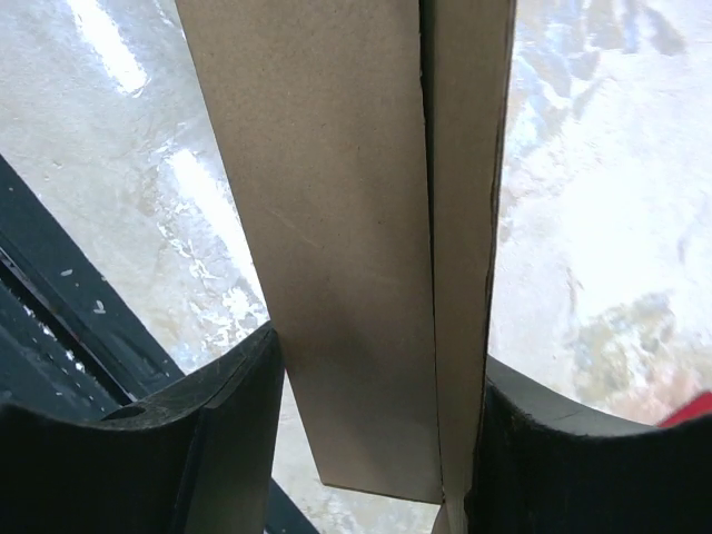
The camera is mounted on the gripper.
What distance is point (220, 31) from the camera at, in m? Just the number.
0.090
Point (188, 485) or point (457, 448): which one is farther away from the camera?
point (457, 448)
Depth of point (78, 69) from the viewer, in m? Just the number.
0.197
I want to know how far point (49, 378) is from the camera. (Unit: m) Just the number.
0.241
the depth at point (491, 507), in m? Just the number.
0.077
